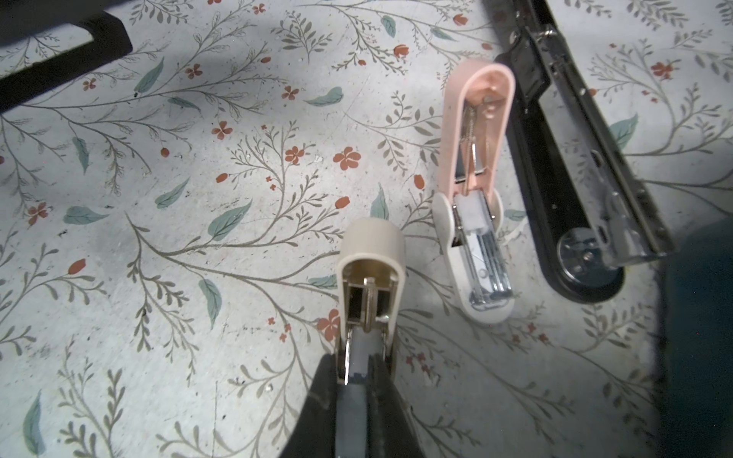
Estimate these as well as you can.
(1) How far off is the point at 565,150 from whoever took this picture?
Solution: The point at 565,150 sits 13.3 centimetres from the camera.
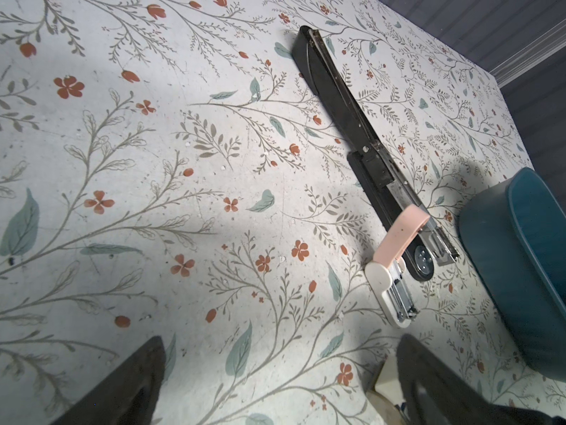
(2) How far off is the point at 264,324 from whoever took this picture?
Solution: The point at 264,324 sits 17.2 centimetres from the camera.
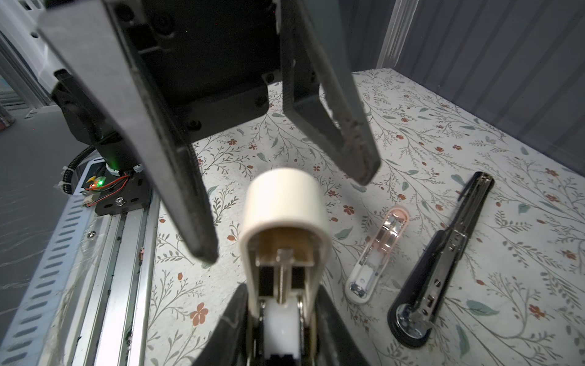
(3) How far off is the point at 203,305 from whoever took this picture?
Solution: The point at 203,305 sits 22.3 centimetres from the camera.
